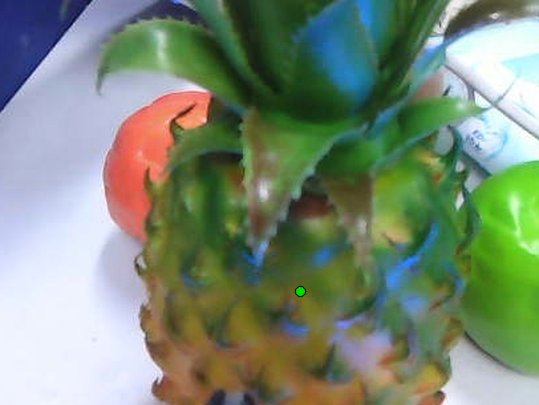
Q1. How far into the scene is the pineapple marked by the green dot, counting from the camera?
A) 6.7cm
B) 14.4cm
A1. B) 14.4cm

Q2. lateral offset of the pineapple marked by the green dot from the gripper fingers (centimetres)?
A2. 1.1cm to the right

